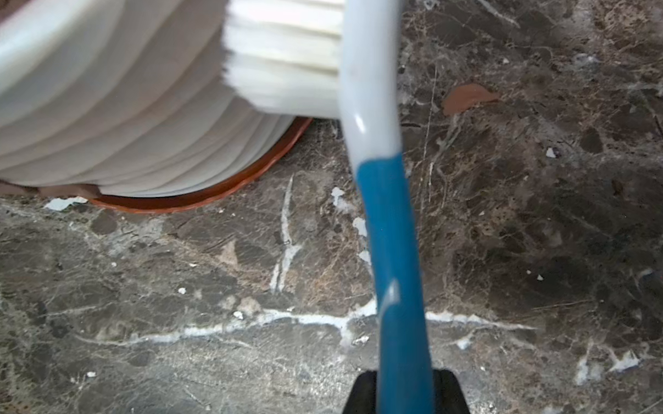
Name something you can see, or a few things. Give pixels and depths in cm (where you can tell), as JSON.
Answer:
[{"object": "reddish flake", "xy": [468, 99], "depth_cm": 24.0}, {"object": "white-bristled brush", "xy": [378, 6]}]

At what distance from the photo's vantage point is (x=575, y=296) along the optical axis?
8.78 inches

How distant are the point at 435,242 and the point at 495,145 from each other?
0.074 meters

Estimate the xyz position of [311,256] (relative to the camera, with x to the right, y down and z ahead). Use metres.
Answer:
(-0.011, 0.029, 0.254)

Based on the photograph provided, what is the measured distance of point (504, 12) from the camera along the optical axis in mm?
238

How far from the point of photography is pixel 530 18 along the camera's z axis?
23.5cm

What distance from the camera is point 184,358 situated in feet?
0.871

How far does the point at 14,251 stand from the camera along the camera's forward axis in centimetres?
28.9

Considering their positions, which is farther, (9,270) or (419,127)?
(9,270)

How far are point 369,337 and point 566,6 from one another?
25.6 cm

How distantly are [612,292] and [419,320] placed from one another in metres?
0.226

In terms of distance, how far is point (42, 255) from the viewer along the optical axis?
28.5 centimetres

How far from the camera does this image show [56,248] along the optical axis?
11.18 inches

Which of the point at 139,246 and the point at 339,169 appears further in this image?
the point at 139,246

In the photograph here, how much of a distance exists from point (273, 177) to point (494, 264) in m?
0.158

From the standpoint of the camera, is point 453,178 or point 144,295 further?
point 144,295

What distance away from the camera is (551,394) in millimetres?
224

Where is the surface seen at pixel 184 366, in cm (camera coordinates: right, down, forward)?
(-8.9, 9.3, 26.5)
